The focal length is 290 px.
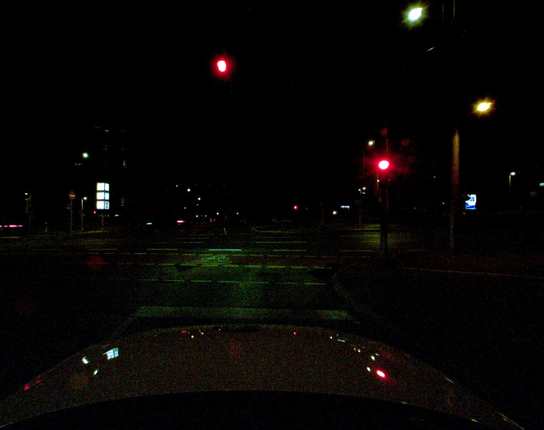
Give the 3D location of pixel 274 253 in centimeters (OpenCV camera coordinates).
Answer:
(10, 159, 1237)

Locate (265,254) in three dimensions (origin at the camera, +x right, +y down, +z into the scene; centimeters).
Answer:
(-28, 158, 1191)

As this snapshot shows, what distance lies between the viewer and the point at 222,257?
1082 centimetres

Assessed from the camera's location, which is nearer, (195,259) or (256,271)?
(256,271)

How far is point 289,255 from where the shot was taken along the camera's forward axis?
1173cm

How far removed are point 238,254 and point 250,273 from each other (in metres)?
3.95

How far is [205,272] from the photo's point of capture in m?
7.91

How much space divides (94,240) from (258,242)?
12.2 meters

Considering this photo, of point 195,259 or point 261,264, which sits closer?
point 261,264

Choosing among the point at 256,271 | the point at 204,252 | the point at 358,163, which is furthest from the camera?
the point at 358,163

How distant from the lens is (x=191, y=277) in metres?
7.34

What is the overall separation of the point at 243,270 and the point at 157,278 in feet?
7.85

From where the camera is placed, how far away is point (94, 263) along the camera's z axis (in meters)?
8.95

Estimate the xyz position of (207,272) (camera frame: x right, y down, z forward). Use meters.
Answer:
(-1.76, 1.57, 7.79)

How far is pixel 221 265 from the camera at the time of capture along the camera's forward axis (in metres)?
9.00

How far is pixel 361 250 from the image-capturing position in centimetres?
1379

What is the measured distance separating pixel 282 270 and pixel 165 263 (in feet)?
12.5

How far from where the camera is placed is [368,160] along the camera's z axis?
169 ft

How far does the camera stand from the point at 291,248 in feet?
46.9

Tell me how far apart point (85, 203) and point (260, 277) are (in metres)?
60.4

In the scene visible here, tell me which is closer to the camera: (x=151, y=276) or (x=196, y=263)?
(x=151, y=276)

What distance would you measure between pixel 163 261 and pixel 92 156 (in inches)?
2291

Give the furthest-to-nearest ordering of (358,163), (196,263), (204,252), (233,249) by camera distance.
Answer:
1. (358,163)
2. (233,249)
3. (204,252)
4. (196,263)
